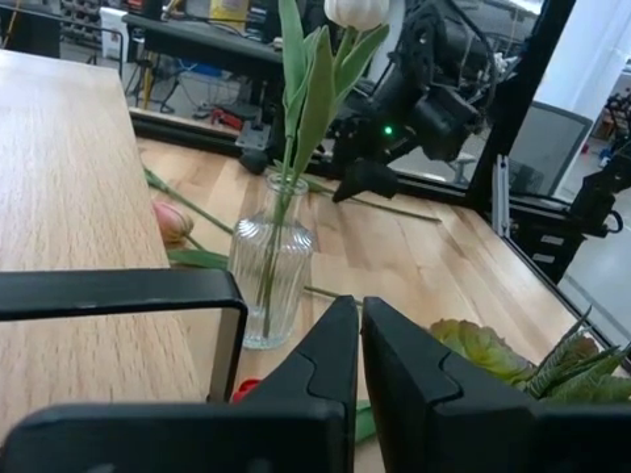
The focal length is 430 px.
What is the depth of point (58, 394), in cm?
8.7
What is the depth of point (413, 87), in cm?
52.1
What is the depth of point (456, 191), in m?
0.851
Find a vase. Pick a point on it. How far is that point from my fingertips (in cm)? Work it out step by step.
Where the fingertips would meet: pixel (361, 315), depth ≈ 11.0 cm
Vase: pixel (272, 243), depth ≈ 32.0 cm
Forward = object depth - fingertip depth = 32.0 - 11.0 = 21.0 cm
Right of the fingertips ≈ -4.7 cm
Down from the fingertips ≈ -1.7 cm
Distance = √(forward² + right² + down²) = √(21.0² + (-4.7)² + (-1.7)²) = 21.6 cm
